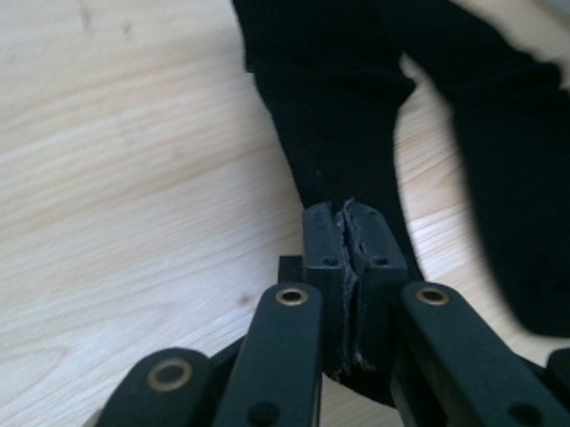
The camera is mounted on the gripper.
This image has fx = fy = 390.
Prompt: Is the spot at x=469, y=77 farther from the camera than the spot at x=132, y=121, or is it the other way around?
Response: the spot at x=469, y=77

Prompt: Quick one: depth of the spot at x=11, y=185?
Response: 17.6 cm

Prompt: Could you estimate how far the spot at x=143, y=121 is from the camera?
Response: 20.0 cm

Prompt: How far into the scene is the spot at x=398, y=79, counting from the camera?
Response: 21.6 cm

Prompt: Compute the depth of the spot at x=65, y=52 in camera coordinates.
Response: 22.0 cm

